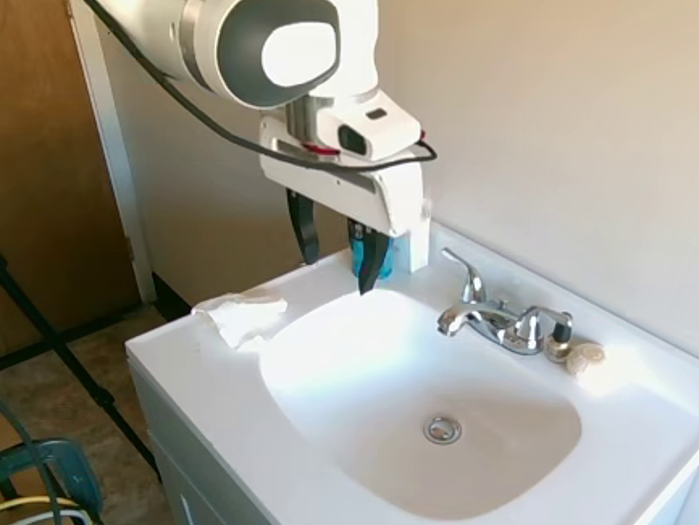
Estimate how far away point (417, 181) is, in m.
0.58
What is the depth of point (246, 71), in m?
0.46
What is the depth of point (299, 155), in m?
0.64
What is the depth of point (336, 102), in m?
0.55
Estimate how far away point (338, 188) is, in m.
0.62
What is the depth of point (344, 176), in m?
0.61
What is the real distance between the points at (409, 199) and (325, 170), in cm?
9.6
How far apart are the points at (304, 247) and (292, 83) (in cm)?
26.0
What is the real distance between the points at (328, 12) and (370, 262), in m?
0.25
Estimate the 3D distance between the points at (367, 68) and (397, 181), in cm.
10.2
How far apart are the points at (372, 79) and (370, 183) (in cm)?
9.1
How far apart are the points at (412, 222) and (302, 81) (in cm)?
17.0
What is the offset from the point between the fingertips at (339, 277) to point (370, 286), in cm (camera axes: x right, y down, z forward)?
3.7, 1.1, -3.3
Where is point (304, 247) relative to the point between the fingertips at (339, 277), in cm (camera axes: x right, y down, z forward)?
-4.0, -3.3, 0.1
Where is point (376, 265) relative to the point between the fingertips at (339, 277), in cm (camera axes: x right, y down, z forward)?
4.5, -1.1, -4.7
